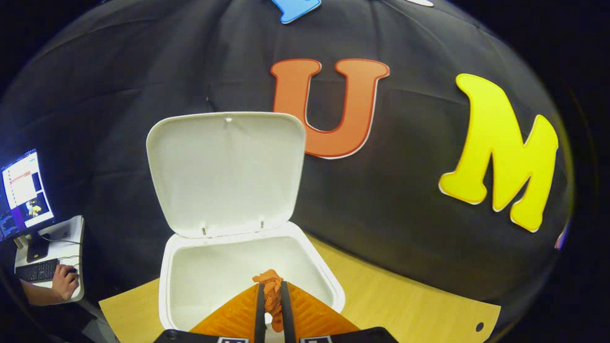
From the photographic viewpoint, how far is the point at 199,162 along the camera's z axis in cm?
21.9

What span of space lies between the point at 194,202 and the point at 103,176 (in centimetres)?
74.5

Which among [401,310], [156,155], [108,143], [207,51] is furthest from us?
[207,51]

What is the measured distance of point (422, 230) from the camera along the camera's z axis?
0.410 meters

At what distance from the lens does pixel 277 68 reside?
0.560 meters

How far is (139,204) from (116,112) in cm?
45.6

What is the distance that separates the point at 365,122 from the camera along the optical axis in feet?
1.503

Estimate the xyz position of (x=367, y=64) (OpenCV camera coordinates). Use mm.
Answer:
(166, -304, 415)

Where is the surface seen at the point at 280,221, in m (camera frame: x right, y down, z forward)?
(-0.039, 0.094, 0.323)

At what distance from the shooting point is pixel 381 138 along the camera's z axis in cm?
43.9

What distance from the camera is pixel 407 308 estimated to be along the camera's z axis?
1.232 ft

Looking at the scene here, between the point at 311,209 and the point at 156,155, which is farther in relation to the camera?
the point at 311,209

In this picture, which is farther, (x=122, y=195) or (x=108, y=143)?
(x=122, y=195)

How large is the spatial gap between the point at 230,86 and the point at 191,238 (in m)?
0.646

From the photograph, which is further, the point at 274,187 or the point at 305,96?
the point at 305,96

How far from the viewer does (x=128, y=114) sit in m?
0.479

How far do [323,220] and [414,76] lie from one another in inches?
20.30

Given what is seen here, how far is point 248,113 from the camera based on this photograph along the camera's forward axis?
0.221 m

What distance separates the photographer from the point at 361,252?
538 mm

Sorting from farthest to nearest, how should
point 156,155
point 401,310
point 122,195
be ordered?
1. point 122,195
2. point 401,310
3. point 156,155

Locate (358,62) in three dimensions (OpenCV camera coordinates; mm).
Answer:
(147, -319, 427)

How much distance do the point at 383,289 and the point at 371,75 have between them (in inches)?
25.21

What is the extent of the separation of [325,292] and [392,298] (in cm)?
38.5
